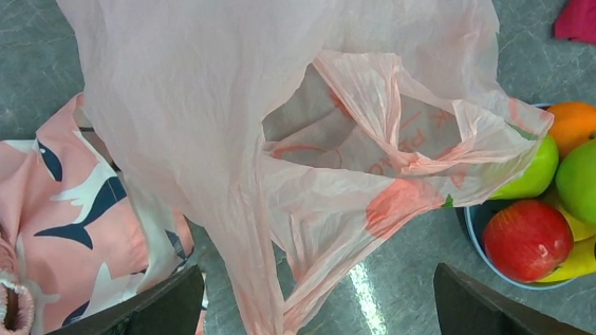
Would pushing the yellow fruit at (580, 263) toward the gripper mean moving it leftward in the camera's view? -> Yes.
Which way must the camera pan, left or right, for the yellow fruit at (580, 263) to arrive at the middle of the frame? -> Right.
